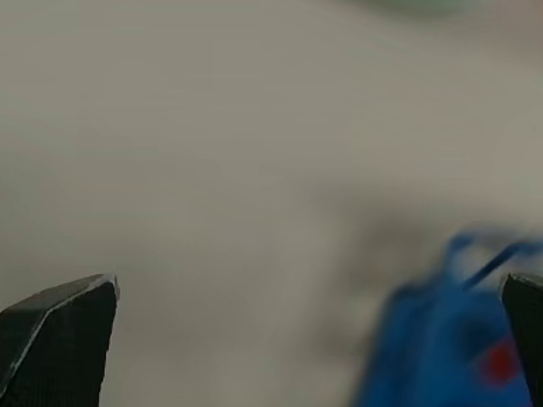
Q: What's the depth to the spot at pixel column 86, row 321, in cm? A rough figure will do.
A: It's roughly 8 cm from the lens.
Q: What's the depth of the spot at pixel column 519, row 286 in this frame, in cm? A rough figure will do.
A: The spot at pixel column 519, row 286 sits about 10 cm away.
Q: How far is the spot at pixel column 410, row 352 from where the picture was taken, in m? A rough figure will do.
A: That's 0.19 m.
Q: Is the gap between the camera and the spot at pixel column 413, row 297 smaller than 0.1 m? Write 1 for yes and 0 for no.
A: 0
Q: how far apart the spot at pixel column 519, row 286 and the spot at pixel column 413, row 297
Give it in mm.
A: 118 mm or so.
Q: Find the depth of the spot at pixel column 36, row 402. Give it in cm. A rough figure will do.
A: Around 7 cm.
